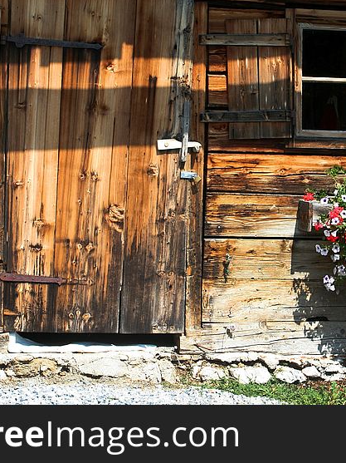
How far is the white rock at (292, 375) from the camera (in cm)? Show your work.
Edge pixels: (274, 371), (306, 379)
Real size ≈ 21.5 cm
Size in the image = √((306 − 274)² + (379 − 371)²) = 33 px
Focal length ≈ 750 px
Distance from the camera = focal length × real size / size in the image = 750 × 21.5 / 33 = 488.6 cm
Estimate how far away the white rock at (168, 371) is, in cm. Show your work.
Edge pixels: (165, 359), (171, 383)
Real size ≈ 15.9 cm
Size in the image = √((171 − 165)² + (383 − 359)²) = 25 px
Distance from the camera = focal length × real size / size in the image = 750 × 15.9 / 25 = 477.0 cm
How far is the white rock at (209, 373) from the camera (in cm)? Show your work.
Edge pixels: (194, 374), (227, 374)
Real size ≈ 20.9 cm
Size in the image = 227 − 194 = 33 px
Distance from the camera = focal length × real size / size in the image = 750 × 20.9 / 33 = 475.0 cm
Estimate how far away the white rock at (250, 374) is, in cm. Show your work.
Edge pixels: (230, 374), (271, 374)
Real size ≈ 26.1 cm
Size in the image = 271 − 230 = 41 px
Distance from the camera = focal length × real size / size in the image = 750 × 26.1 / 41 = 477.4 cm
